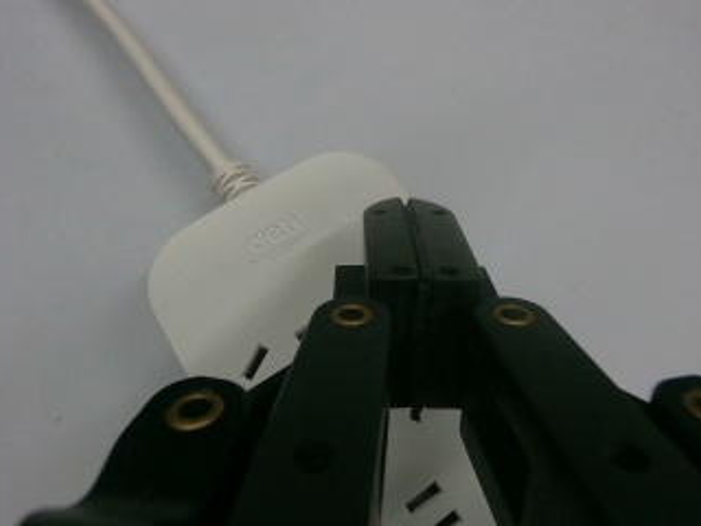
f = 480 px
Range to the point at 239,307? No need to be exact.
0.11 m.
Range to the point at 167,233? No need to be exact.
0.15 m.
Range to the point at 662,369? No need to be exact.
0.14 m.
